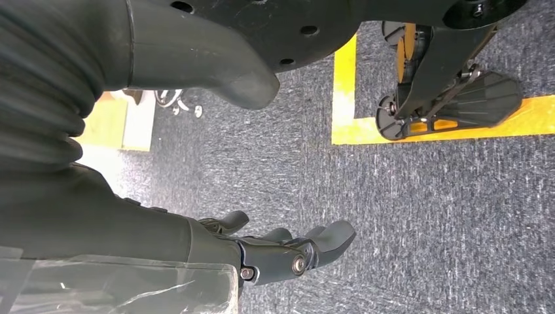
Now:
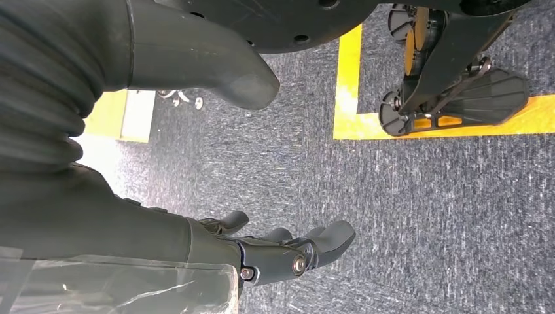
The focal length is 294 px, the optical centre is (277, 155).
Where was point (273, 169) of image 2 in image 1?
[274, 175]
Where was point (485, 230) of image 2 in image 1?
[484, 232]
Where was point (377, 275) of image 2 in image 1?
[379, 279]
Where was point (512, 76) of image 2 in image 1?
[505, 79]
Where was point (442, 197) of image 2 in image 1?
[441, 200]
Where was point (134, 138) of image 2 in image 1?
[136, 147]
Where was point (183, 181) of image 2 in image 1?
[185, 189]
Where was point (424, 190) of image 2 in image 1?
[423, 193]
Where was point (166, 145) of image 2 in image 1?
[167, 153]
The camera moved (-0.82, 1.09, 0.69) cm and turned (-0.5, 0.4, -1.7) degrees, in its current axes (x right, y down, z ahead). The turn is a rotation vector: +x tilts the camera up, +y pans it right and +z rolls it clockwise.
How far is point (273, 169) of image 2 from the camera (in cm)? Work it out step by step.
Same point in image 1: (274, 175)
Lens distortion: small
Corrected for the turn = (274, 175) rotated by (0.5, -0.4, 1.7) degrees = (271, 172)
Parallax in y = 172 - 169 = 3 px, too small to triangulate
Depth by eye: about 89.6 cm
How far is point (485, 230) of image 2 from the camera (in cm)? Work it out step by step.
Same point in image 1: (484, 232)
Lens distortion: small
Corrected for the turn = (484, 232) rotated by (0.5, -0.4, 1.7) degrees = (478, 235)
Parallax in x = 478 - 485 = -7 px, too small to triangulate
Depth by eye: about 54.1 cm
